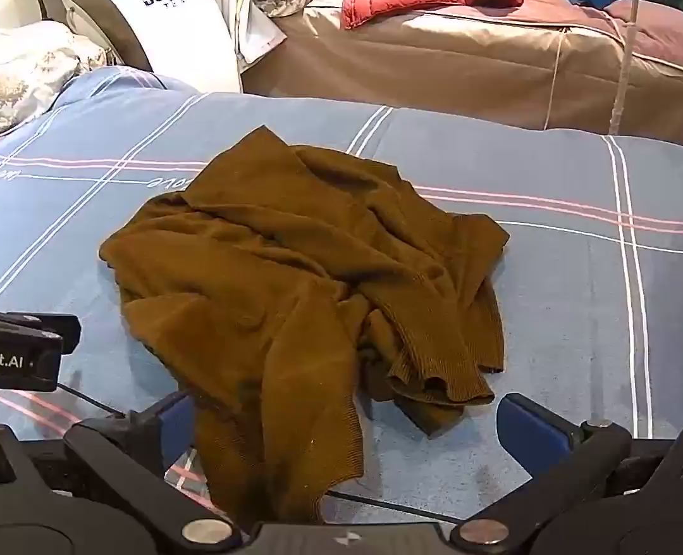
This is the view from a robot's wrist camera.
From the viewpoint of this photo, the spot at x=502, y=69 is 98.0 cm away.
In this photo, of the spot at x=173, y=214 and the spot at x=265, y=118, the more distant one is the spot at x=265, y=118.
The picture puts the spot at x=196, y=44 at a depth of 94.5 cm.
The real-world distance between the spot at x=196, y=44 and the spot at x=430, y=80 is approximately 55.7 cm.
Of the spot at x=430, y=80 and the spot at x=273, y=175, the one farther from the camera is the spot at x=430, y=80.
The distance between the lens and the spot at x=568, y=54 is 89.6 cm.
